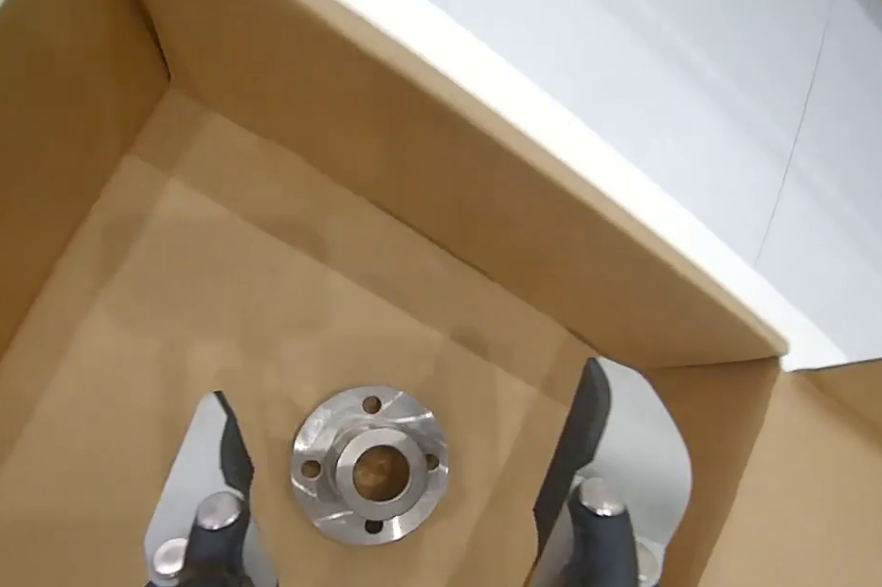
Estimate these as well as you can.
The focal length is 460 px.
Q: Would you say the round steel flange is wider than 2.8 centimeters?
A: Yes.
Q: Where along the depth axis is the cardboard box, counting from the camera? No need to be exact.
A: Approx. 14 centimeters.
Q: i need the depth for the round steel flange
No need to be exact.
A: Approx. 15 centimeters.
